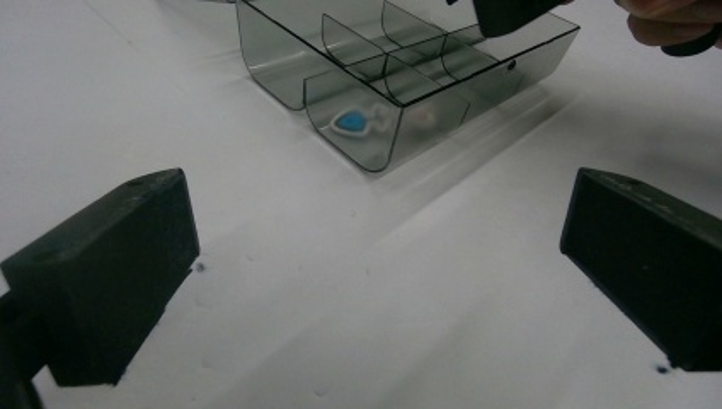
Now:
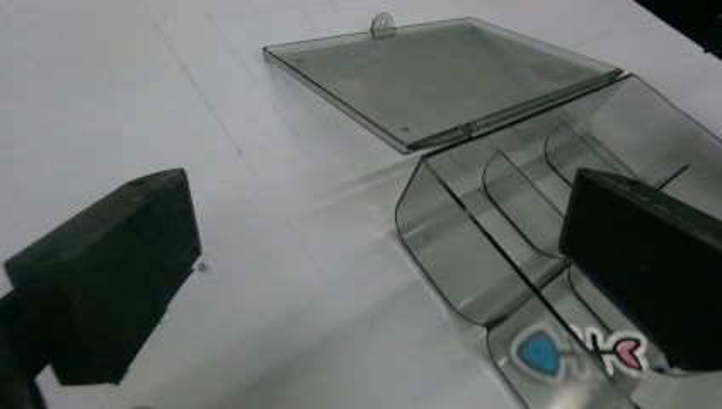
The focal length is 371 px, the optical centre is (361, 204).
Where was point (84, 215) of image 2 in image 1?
on the gripper
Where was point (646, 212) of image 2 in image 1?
on the gripper
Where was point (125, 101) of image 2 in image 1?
[39, 19]
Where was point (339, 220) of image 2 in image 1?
[206, 71]
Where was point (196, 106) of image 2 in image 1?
[97, 21]
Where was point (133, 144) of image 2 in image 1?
[45, 40]
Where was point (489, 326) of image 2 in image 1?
[304, 100]
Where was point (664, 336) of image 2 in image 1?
on the gripper
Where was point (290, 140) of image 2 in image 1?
[171, 35]
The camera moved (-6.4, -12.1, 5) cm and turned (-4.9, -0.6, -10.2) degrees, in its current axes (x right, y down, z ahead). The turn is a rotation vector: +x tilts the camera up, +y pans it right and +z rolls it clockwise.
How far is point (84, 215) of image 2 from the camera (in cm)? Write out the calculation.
Same point in image 1: it moves with the camera, so can't triangulate
Depth ≈ 6.1 cm
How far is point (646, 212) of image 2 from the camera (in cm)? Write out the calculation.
Same point in image 1: it moves with the camera, so can't triangulate
Depth ≈ 6.6 cm
